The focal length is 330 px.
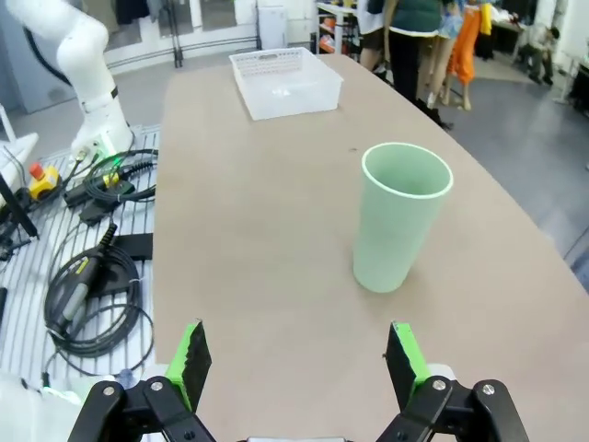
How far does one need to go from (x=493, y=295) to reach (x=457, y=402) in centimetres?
36.3

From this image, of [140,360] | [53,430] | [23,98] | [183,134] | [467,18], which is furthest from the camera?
[23,98]

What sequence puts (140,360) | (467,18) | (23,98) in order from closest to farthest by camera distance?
(140,360), (467,18), (23,98)

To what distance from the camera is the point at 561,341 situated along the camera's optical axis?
322mm

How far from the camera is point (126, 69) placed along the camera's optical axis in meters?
3.357

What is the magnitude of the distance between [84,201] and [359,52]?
2.618 meters

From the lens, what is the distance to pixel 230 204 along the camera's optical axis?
49.8 cm

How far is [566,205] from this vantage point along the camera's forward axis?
180.7 centimetres

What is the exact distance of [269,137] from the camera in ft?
2.061

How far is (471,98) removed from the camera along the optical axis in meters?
2.834

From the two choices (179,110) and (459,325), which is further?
(179,110)

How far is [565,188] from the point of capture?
193.9cm

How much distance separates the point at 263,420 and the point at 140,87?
3563 millimetres

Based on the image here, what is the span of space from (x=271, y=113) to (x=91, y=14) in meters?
3.535

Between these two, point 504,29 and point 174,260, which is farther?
point 504,29

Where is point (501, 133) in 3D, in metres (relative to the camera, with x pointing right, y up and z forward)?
(1.766, 0.855, 2.400)

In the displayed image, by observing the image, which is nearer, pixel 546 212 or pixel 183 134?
pixel 183 134

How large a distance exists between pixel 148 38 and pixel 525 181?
4.032 meters

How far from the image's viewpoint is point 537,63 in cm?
345.0

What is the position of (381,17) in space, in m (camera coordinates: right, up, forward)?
(0.563, 1.396, 1.813)

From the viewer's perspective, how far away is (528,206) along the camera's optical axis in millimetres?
1780

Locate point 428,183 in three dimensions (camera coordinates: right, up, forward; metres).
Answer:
(0.136, 0.050, 0.321)

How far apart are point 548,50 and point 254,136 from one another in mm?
5150
